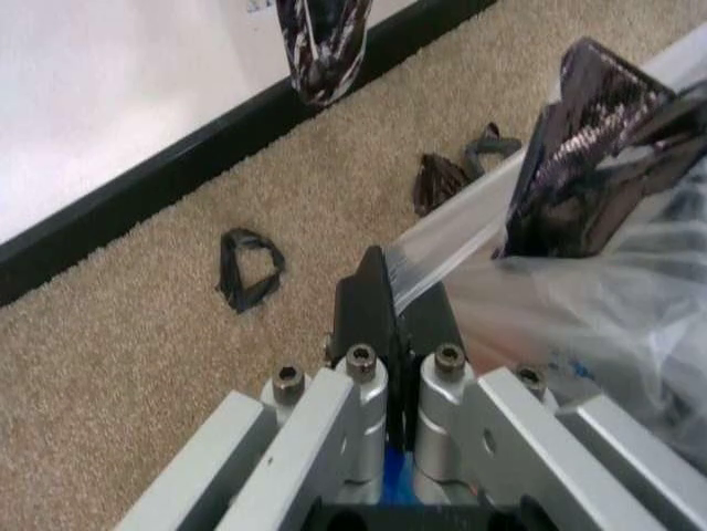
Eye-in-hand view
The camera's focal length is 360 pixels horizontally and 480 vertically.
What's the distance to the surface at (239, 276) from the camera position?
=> about 34.3 centimeters
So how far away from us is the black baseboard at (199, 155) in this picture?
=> about 34.1 centimeters
